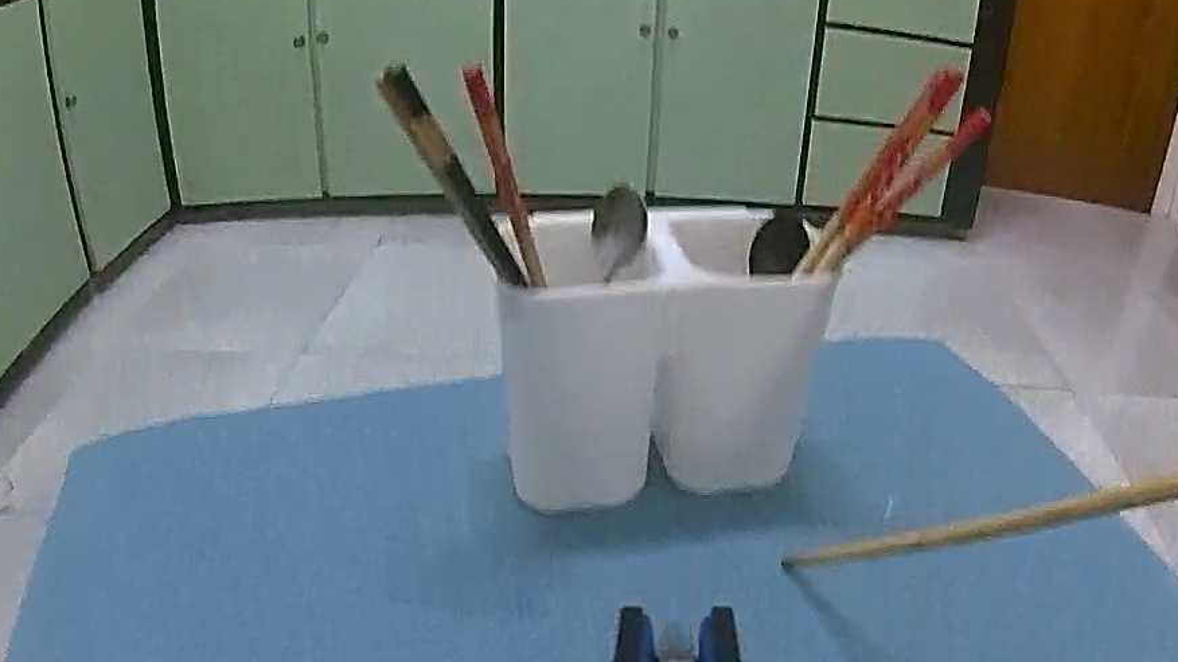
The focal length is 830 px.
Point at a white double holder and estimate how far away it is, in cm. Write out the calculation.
Location: (686, 358)
Endpoints: (503, 364), (815, 354)
Size in the image = √((815 - 503)² + (364 - 354)²) = 312 px
Real size ≈ 14.0 cm
Depth = focal length × real size / size in the image = 830 × 14.0 / 312 = 37.2 cm
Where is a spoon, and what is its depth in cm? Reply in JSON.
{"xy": [619, 218], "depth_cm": 37.1}
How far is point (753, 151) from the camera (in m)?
1.91
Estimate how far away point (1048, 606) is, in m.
0.36
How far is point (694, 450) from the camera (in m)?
0.40
